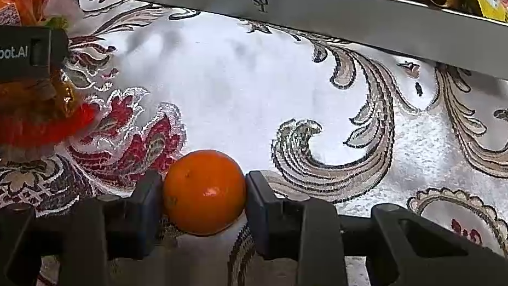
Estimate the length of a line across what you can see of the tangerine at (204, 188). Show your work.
True size ≈ 2.9 cm
Edges: (204, 149), (204, 236)
Apparent size = 236 - 149 = 87 px
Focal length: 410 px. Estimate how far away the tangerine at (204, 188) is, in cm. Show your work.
Distance = focal length * true size / apparent size = 410 * 2.9 / 87 = 13.7 cm
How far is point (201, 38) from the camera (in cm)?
22.9
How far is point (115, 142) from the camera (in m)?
0.19
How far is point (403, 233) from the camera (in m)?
0.07
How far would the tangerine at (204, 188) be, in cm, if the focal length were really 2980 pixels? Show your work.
Distance = focal length * true size / apparent size = 2980 * 2.9 / 87 = 99.3 cm
